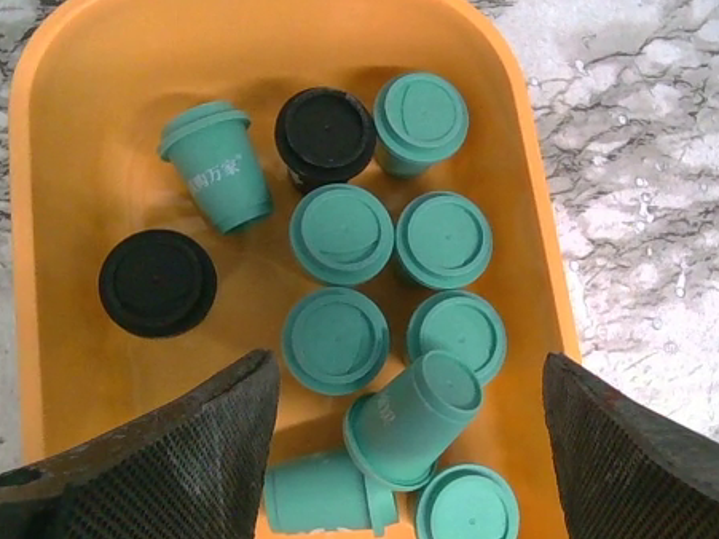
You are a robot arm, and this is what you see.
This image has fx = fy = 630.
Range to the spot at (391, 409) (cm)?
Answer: 19.4 centimeters.
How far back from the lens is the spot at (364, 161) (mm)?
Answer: 228 millimeters.
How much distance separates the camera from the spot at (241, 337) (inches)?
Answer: 9.6 inches.
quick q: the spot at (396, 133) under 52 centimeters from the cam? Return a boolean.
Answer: True
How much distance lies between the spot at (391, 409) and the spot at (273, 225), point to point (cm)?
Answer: 9.6 centimeters.
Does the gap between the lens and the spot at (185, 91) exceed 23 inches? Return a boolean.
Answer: False
